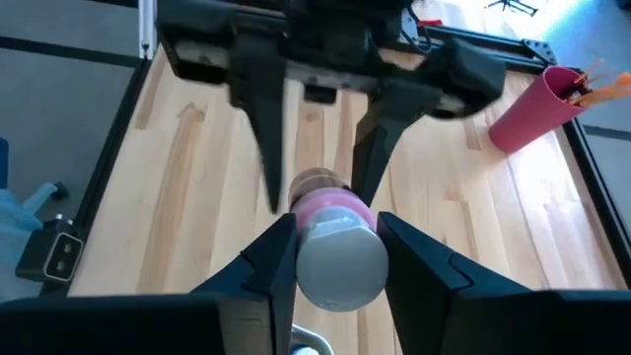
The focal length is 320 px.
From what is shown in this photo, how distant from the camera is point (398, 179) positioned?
476 mm

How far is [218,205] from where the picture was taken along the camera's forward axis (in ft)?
1.348

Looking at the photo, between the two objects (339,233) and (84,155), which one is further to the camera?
(84,155)

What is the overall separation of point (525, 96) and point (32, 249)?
0.635 m

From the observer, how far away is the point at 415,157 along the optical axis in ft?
1.641

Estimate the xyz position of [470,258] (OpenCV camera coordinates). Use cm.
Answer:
(21.5, 11.5, 43.8)

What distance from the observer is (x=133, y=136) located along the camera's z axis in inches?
17.09

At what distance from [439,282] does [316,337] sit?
257mm

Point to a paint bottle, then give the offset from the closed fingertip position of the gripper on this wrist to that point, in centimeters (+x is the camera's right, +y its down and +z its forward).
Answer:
(338,246), offset (-0.4, 0.1, -2.0)

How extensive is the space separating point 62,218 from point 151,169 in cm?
11.1

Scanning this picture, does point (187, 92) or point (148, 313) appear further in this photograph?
point (187, 92)

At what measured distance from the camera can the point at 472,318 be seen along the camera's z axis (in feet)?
0.176

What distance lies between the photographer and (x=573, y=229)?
488 mm

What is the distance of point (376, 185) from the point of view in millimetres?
171

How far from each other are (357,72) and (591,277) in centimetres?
50.5

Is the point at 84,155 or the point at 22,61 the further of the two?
the point at 22,61

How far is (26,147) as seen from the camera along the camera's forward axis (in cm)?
124.9

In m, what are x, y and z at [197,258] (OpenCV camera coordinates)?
(-0.137, 0.099, 0.377)
